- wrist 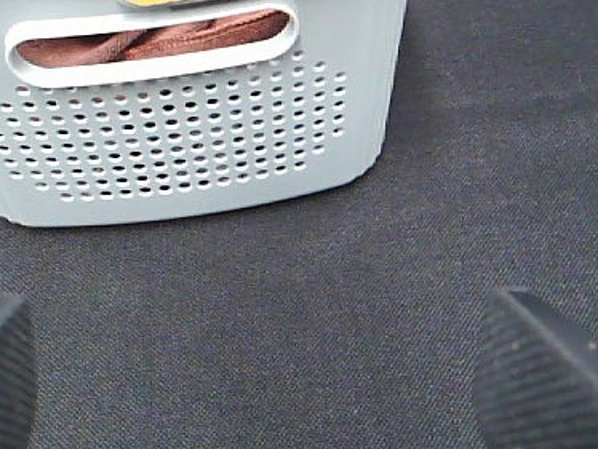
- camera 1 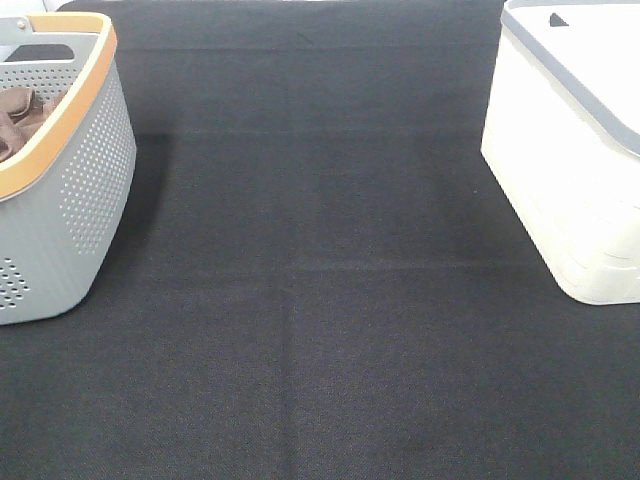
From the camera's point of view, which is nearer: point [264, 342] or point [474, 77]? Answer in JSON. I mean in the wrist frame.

{"result": "point [264, 342]"}

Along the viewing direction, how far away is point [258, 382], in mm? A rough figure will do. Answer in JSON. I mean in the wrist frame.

{"result_mm": 386}

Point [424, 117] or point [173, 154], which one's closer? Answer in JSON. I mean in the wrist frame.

{"result": "point [173, 154]"}

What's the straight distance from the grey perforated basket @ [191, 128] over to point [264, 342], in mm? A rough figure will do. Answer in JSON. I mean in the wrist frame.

{"result_mm": 112}

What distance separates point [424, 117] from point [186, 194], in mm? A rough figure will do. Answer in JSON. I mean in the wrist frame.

{"result_mm": 159}

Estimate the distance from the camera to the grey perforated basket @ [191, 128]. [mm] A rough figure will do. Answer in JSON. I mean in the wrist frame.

{"result_mm": 371}

